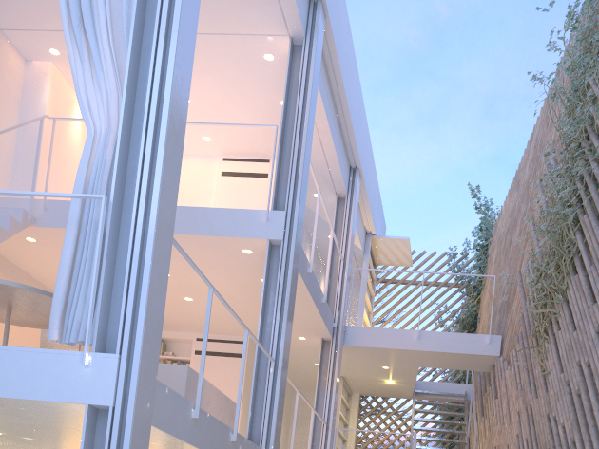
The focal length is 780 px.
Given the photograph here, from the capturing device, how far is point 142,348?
251cm

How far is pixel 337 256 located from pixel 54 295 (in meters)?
4.05

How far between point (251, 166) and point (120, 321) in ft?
12.8

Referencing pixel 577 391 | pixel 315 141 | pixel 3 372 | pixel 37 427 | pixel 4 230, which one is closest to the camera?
pixel 3 372

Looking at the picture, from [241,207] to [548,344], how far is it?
2.80 metres

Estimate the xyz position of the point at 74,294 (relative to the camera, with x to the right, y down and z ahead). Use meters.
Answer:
(-0.74, 0.23, 2.75)

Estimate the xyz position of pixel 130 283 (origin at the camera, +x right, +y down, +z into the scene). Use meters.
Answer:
(-0.53, 0.19, 2.59)

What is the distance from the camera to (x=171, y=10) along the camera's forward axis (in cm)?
297

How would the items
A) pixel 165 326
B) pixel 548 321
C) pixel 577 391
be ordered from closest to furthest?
1. pixel 577 391
2. pixel 548 321
3. pixel 165 326

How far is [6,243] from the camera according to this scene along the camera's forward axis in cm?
525

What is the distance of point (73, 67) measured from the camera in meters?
3.06

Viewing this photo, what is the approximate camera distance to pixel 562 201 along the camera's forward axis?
442 centimetres

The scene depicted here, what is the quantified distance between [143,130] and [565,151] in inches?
101

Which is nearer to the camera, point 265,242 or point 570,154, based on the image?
point 570,154

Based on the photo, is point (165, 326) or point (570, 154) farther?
point (165, 326)

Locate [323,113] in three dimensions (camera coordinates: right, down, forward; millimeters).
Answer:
(170, -670, 5760)

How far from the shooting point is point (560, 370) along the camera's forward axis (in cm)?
385

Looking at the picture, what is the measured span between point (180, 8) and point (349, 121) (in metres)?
3.39

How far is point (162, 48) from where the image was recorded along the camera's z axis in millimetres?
2892

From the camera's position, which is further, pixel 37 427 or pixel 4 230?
pixel 4 230

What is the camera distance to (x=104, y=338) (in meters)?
2.59

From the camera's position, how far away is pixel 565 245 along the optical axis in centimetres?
407

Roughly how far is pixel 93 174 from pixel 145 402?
815mm
